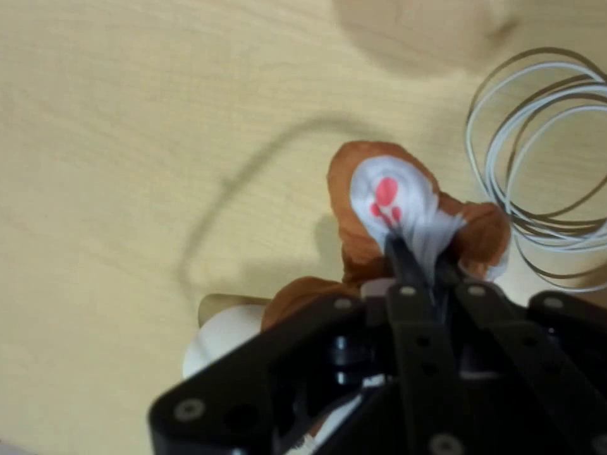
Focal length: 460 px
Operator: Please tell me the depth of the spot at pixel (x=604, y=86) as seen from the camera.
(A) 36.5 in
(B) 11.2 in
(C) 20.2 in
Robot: (B)
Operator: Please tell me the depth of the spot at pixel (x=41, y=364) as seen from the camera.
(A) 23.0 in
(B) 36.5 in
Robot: (A)
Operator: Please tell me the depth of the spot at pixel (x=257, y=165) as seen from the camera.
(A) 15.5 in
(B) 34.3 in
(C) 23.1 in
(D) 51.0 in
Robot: (A)
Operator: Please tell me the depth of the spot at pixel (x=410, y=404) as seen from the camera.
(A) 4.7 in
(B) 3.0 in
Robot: (B)
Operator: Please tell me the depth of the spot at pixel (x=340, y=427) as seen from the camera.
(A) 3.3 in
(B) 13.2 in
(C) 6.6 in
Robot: (A)
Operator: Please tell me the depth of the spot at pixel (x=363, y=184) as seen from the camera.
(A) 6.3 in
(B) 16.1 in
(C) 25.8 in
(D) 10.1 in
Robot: (A)
